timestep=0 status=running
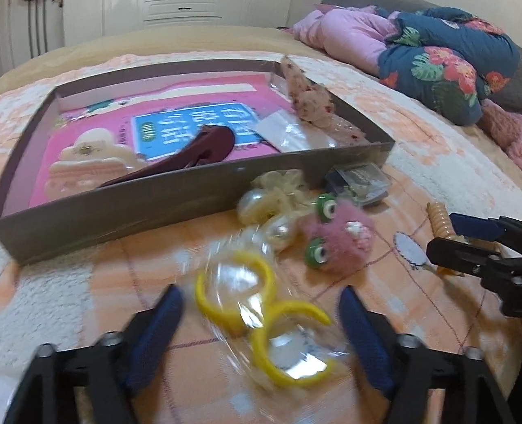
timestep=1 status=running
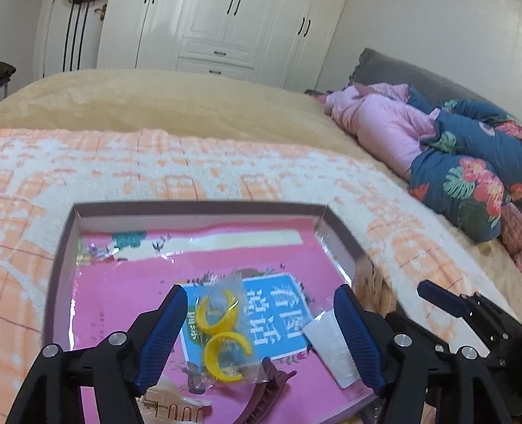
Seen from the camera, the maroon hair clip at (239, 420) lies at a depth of 4 in.
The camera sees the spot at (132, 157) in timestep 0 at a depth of 5 in.
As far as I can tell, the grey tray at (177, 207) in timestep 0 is 5 in from the camera.
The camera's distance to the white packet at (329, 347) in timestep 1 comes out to 7 in.
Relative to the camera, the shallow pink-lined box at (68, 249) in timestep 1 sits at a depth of 7 in.
